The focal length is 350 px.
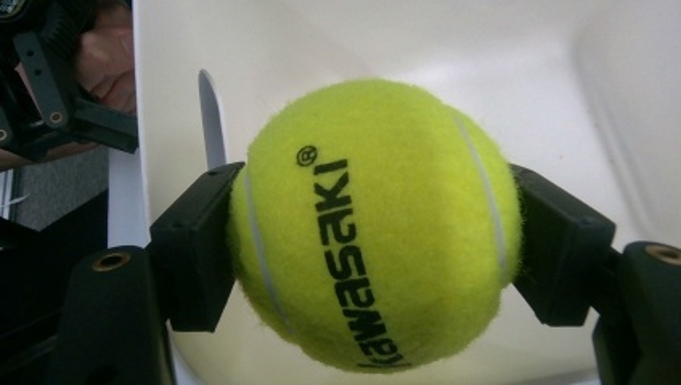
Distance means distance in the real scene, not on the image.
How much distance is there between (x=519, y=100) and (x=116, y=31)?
263 mm

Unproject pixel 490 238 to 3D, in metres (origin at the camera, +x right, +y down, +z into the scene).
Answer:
(0.030, 0.009, 0.068)

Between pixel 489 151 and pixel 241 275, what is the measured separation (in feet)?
0.20

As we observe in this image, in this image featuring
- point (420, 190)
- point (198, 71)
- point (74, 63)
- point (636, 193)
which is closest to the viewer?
point (420, 190)

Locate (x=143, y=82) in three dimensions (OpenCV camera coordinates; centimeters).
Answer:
(-6.0, -3.4, 10.6)

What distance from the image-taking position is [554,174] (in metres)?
0.23

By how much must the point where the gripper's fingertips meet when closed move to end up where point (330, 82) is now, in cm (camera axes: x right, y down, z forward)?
(-1.6, -8.6, 14.0)

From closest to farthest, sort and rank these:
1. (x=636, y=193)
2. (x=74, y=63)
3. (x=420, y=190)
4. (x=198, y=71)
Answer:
(x=420, y=190) → (x=198, y=71) → (x=74, y=63) → (x=636, y=193)

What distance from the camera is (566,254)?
72 mm

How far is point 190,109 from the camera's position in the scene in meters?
0.13

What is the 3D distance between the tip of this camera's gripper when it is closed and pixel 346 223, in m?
0.05

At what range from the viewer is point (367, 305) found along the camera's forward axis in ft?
0.22

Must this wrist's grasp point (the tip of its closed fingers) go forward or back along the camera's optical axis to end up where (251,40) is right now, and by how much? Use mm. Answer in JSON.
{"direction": "forward", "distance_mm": 82}

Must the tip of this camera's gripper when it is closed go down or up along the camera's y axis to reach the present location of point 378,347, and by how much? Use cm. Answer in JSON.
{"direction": "down", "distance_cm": 2.5}

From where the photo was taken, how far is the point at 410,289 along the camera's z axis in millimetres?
65

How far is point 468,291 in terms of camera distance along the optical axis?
67mm

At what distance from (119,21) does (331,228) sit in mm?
220

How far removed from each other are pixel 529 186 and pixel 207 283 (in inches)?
3.12

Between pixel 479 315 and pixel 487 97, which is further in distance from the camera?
pixel 487 97

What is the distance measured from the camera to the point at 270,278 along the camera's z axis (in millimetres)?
72

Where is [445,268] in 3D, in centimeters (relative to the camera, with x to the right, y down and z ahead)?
(2.0, 1.4, 6.5)

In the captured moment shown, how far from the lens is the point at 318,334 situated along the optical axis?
0.07 meters

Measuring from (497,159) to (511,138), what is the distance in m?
0.19

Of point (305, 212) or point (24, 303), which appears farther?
point (24, 303)

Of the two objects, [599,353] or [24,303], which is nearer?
[599,353]

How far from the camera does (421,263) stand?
0.07 meters
